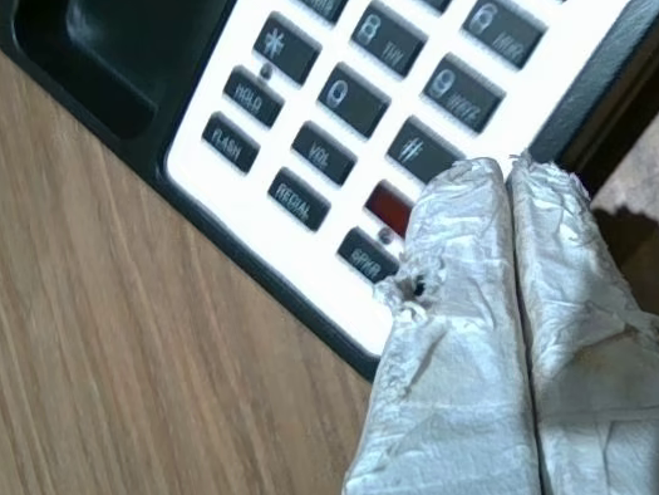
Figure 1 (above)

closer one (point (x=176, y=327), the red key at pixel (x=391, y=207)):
The red key at pixel (x=391, y=207).
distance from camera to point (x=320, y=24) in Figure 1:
18.3 cm.
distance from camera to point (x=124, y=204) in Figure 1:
25.4 cm.
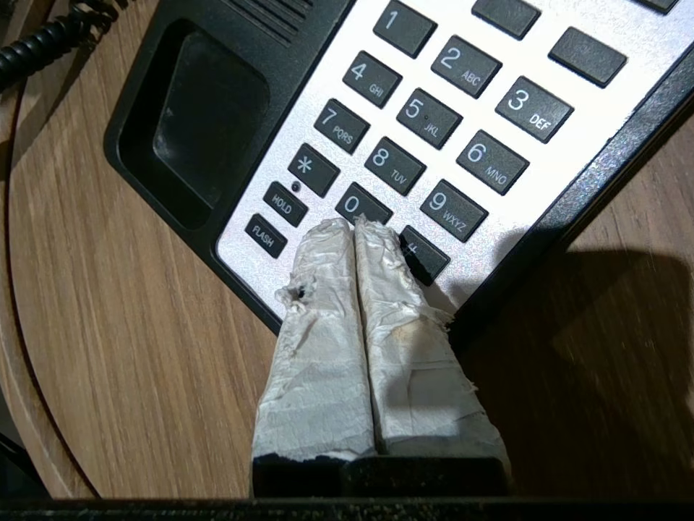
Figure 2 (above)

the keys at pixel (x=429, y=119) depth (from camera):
13.0 cm.
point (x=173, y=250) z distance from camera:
20.6 cm.
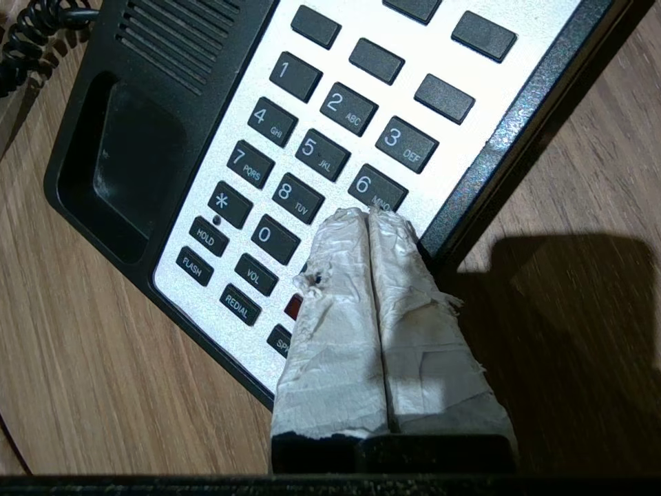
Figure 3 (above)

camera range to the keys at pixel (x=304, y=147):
14.0 cm.
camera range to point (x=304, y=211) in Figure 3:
14.2 cm.
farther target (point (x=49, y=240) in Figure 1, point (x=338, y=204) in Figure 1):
Point (x=49, y=240) in Figure 1.
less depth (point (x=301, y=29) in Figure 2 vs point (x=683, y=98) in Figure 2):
Point (x=683, y=98) in Figure 2.
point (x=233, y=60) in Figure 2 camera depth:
16.1 cm.
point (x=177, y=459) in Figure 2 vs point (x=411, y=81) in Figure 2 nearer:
Point (x=411, y=81) in Figure 2.
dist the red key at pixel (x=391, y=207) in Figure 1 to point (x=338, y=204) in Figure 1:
1.4 cm.
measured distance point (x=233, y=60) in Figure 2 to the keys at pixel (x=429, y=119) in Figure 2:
7.7 cm.
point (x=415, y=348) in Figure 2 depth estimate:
8.6 cm.
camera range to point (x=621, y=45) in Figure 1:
14.8 cm.
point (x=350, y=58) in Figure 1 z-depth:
18.0 cm.
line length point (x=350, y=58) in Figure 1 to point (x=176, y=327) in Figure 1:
10.5 cm.
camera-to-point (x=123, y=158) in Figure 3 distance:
18.5 cm.
